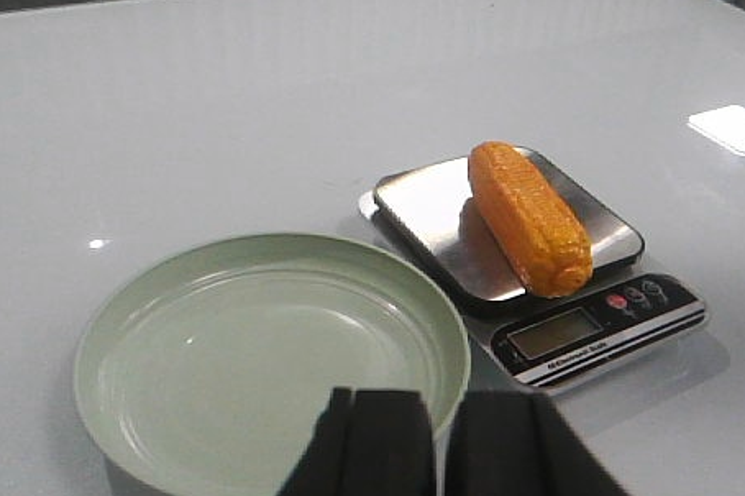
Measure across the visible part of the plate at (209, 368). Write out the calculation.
Physical size ≈ 19.4 cm
Edge pixels: (92, 435), (437, 288)
Size in pixels = √((437 - 92)² + (435 - 288)²) = 375 px
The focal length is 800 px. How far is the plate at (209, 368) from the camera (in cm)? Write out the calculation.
Distance = focal length · physical size / size in pixels = 800 · 19.4 / 375 = 41.4 cm
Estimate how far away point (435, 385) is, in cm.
42.8
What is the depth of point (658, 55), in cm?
84.9
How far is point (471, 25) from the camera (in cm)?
86.6
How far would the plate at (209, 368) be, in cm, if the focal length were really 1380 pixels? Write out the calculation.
Distance = focal length · physical size / size in pixels = 1380 · 19.4 / 375 = 71.4 cm
